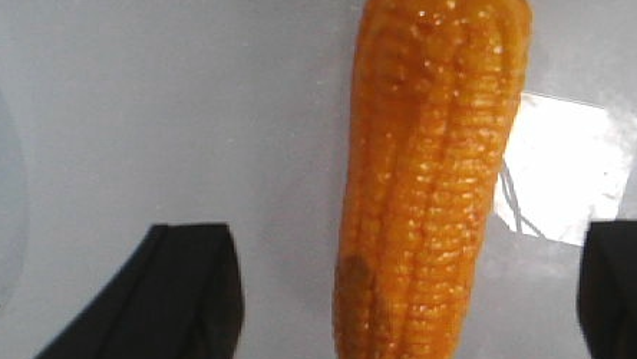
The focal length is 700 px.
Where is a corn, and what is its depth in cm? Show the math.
Pixel: (432, 175)
Endpoints: (349, 161), (494, 190)
Apparent size = sqrt((494 - 349)^2 + (190 - 161)^2) = 148 px
Physical size: about 3.7 cm
Depth = focal length * physical size / apparent size = 700 * 3.7 / 148 = 17.5 cm
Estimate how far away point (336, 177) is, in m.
0.220
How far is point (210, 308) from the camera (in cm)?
9.8
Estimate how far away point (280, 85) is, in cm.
21.4
